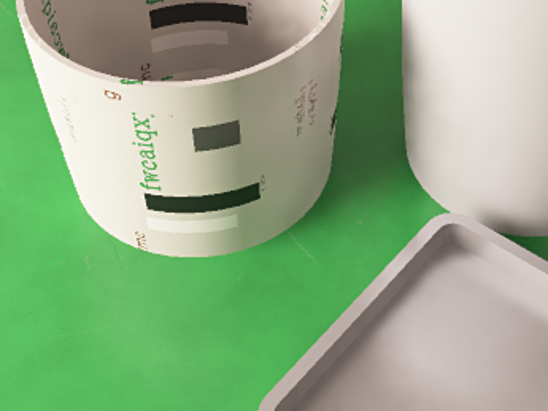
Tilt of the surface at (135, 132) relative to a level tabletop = 88 deg
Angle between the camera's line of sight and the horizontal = 50 deg
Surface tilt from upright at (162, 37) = 4 deg
